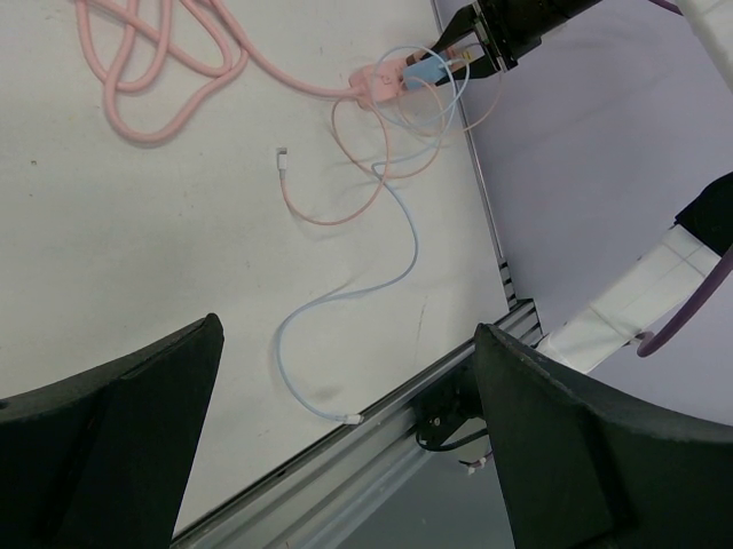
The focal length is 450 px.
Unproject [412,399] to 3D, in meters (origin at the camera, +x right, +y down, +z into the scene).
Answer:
(0.058, 0.148, 0.541)

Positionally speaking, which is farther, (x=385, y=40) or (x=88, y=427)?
(x=385, y=40)

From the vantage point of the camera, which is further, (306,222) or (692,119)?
(692,119)

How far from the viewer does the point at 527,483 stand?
99 mm

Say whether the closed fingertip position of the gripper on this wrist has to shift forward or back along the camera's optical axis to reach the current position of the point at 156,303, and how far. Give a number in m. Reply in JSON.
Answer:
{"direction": "forward", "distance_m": 0.195}

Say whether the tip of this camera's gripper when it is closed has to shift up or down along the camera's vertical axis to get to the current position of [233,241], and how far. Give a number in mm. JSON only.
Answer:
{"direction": "up", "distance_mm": 49}

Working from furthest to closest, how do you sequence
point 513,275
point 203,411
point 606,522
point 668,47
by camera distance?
point 513,275 → point 668,47 → point 203,411 → point 606,522

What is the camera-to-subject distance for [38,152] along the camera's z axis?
0.989ft

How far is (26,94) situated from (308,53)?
29.1 centimetres

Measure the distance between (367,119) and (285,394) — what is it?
346 mm

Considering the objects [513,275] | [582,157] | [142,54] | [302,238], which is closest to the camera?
[142,54]

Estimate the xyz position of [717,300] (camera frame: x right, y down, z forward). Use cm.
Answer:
(50.4, 3.3, 63.4)

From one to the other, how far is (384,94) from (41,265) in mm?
413

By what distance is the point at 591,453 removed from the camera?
71mm

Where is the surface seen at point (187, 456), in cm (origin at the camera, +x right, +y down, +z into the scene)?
(-4.9, 4.9, 12.2)

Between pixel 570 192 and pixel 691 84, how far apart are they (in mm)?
207

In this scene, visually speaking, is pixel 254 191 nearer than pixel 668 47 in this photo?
Yes

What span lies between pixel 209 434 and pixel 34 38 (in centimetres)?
31.6

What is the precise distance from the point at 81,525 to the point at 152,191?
0.320m

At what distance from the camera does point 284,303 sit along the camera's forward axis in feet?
1.411

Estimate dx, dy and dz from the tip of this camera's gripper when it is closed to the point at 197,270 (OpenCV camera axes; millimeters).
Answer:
(-133, -23, 222)

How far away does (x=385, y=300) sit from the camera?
1.759ft

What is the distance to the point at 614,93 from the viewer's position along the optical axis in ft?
2.143

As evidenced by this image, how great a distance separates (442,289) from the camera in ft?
2.054

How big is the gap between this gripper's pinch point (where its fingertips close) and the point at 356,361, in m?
0.346

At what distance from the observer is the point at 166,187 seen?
362 millimetres

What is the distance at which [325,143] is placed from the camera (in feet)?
1.642
